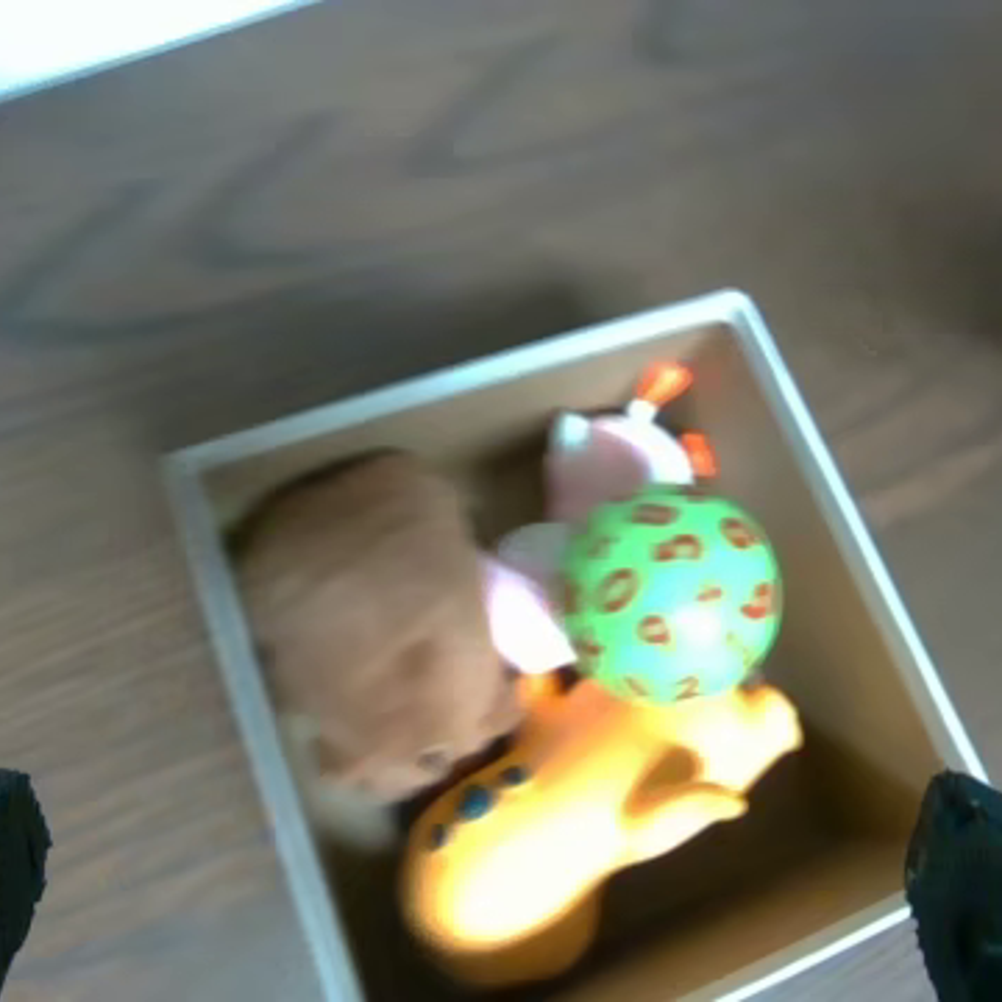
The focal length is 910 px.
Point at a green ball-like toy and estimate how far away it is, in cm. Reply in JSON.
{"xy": [672, 580], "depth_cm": 26.3}
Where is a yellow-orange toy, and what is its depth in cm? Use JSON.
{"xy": [624, 775], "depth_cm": 27.9}
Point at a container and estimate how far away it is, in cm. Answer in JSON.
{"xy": [777, 889], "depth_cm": 30.4}
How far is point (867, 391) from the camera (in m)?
0.404
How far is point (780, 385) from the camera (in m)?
0.284
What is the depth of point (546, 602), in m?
0.299
